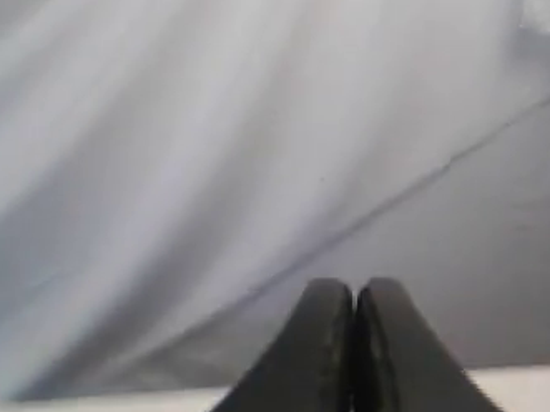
- Estimate the camera's range to point column 331, row 7. Use feet. Tell me briefly.
- Close to 3.8 ft.
- distance from camera to point column 406, row 240 (feet)? Tell me briefly.
- Close to 4.1 ft.
- the depth at point column 35, row 105 (feet)? Answer in a sentence.
- I'd say 4.3 ft.
